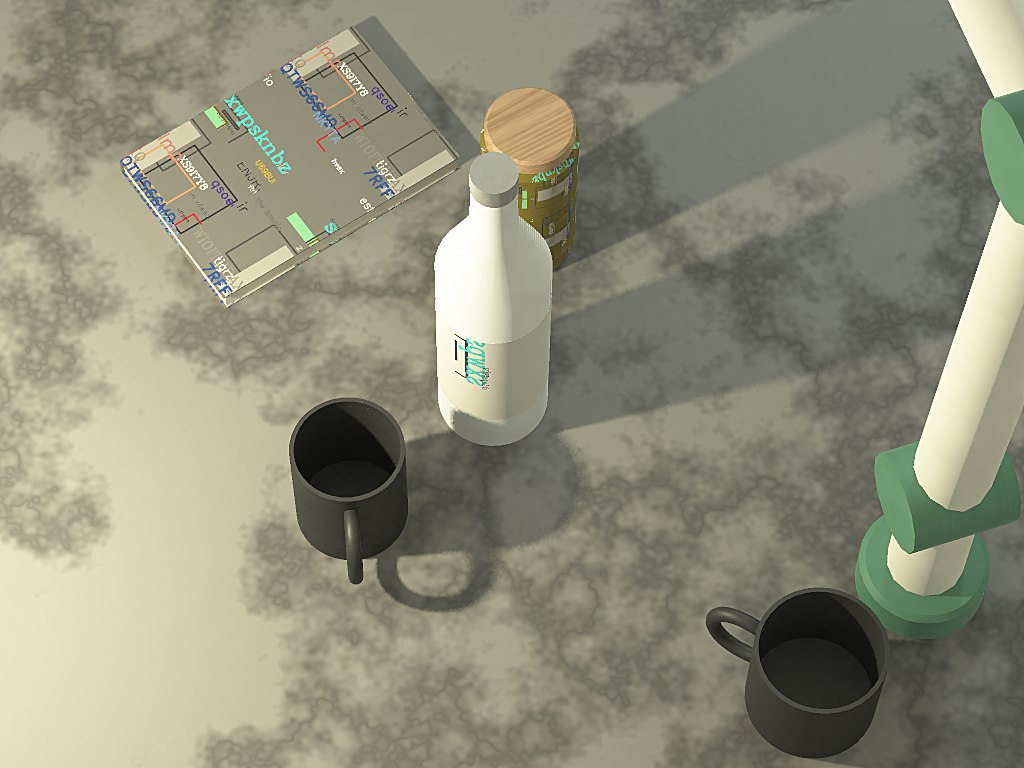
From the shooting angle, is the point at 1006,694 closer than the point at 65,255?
Yes

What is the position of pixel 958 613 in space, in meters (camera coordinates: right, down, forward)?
(0.295, 0.152, 2.110)

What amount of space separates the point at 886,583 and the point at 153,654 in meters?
0.490

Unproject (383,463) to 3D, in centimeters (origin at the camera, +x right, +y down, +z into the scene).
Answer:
(-8.8, 5.4, 217.7)

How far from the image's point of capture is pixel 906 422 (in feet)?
7.252

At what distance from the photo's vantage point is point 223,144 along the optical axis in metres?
2.290

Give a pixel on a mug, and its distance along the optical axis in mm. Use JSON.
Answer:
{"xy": [349, 480], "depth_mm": 2182}

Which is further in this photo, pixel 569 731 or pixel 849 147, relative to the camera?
pixel 849 147

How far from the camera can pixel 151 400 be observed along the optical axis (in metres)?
2.214

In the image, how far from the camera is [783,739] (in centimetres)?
208.0

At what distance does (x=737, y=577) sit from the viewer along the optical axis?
2156 millimetres

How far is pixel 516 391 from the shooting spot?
84.01 inches

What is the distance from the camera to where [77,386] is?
2.218 m

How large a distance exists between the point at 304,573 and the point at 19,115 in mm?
423

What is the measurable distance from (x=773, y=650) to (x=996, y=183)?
56.5 cm

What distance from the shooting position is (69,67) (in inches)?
92.07

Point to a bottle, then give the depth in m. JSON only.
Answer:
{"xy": [493, 313], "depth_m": 2.032}

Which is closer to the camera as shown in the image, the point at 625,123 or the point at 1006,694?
the point at 1006,694

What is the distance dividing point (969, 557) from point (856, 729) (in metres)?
0.145
